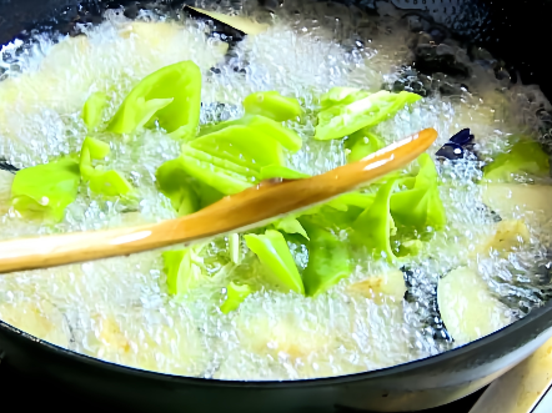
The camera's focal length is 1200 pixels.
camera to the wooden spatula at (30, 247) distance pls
Looks like 0.414 meters.
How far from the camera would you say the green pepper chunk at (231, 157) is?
Roughly 0.568 meters from the viewpoint.
